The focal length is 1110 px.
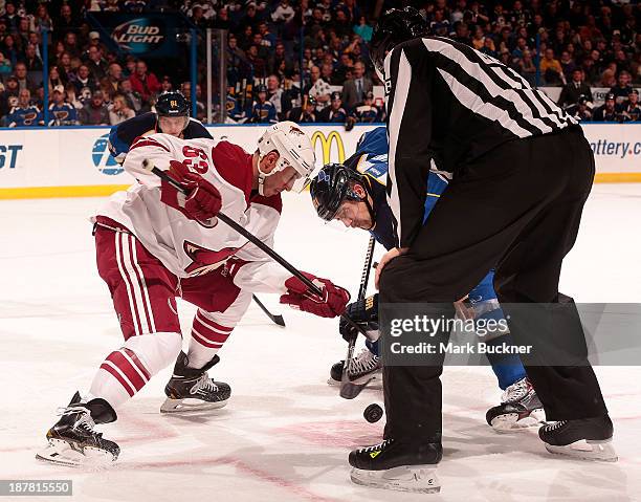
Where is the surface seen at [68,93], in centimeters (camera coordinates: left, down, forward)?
(245, -153, 1077)

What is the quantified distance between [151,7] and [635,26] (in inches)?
282

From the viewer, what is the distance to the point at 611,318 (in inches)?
199

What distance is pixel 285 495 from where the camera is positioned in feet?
9.29

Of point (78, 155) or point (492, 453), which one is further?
point (78, 155)

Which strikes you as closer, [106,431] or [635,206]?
[106,431]

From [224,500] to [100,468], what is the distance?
41 cm

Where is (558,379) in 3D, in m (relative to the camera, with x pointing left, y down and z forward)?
(-0.66, 0.36, 3.09)

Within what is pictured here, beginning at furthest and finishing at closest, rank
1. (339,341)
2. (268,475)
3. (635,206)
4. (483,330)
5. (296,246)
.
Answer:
(635,206) > (296,246) > (339,341) > (483,330) > (268,475)

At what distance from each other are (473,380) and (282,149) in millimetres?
1320

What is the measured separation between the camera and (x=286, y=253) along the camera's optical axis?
7301mm

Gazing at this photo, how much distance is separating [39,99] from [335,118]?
3180mm

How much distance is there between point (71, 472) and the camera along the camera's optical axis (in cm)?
296

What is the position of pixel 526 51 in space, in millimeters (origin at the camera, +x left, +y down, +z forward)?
(-2583, -2497, 13922)

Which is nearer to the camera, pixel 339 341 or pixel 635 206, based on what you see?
pixel 339 341

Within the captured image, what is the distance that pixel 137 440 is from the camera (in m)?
3.32

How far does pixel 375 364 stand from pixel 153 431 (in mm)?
949

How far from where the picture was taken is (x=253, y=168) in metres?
3.40

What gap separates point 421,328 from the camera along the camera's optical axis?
9.31 feet

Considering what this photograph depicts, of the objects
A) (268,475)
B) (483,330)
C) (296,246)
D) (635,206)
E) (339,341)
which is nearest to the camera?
(268,475)

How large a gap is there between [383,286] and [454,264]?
0.61 ft

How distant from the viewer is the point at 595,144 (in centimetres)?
1284

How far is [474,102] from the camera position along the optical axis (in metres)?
2.77
